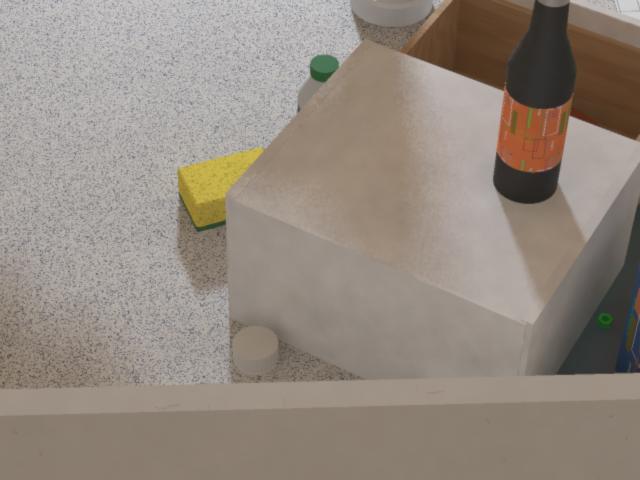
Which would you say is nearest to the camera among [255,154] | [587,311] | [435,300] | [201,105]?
[435,300]

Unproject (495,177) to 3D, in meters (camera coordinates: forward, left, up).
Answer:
(1.515, -0.162, 0.058)

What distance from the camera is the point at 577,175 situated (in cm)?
153.5

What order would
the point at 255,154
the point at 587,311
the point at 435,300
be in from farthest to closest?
the point at 255,154 > the point at 587,311 > the point at 435,300

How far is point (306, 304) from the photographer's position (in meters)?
1.545

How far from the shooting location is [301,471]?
1014mm

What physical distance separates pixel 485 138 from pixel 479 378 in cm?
61.1

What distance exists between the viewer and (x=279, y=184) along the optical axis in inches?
59.78

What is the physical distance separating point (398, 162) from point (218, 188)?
236 millimetres

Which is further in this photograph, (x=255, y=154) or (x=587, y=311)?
(x=255, y=154)

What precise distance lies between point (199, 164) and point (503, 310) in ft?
1.443

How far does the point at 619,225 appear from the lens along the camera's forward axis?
62.25 inches

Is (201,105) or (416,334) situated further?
(201,105)

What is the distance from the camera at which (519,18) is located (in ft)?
5.838

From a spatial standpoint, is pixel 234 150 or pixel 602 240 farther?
pixel 234 150

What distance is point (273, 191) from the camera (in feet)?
4.960

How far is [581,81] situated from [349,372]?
44.8cm

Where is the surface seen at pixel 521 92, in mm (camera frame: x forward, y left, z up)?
(1420, -174, 127)

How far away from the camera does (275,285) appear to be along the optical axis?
155.1 cm

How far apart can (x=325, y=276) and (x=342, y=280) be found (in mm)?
18

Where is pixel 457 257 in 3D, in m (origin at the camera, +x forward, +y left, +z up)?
(1.458, -0.122, -0.016)

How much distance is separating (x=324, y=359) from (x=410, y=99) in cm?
26.7

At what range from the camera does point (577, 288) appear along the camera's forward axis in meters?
1.516
